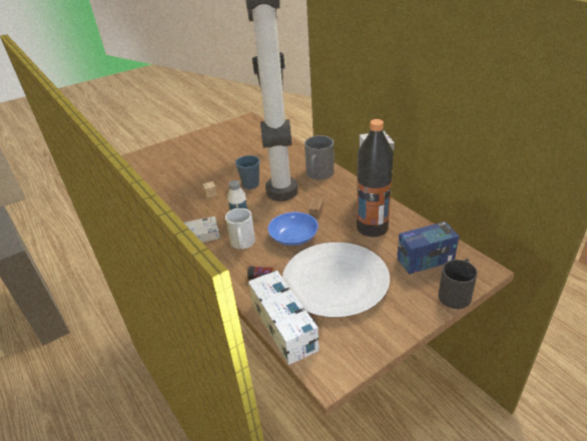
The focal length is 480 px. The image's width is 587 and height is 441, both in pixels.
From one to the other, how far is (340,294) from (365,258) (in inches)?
5.22

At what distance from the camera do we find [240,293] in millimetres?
1155

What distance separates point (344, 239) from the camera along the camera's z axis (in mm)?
1290

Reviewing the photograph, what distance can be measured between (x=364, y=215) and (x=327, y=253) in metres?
0.14

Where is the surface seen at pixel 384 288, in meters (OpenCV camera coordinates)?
(0.210, 0.157, 1.107)

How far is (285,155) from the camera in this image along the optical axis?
139.1cm

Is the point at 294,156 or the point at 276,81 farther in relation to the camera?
the point at 294,156

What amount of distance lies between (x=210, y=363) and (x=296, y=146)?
3.470 ft

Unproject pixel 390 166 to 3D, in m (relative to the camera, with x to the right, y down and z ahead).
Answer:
(0.236, -0.131, 1.176)

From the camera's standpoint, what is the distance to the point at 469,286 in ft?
3.36

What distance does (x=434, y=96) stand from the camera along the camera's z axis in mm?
1539

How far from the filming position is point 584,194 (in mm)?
1232

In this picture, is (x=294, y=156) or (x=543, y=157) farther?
(x=294, y=156)

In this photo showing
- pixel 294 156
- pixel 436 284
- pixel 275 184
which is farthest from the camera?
pixel 294 156

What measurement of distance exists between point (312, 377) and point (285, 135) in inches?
26.28

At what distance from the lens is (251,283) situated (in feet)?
3.51

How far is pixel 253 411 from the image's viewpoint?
2.413 feet
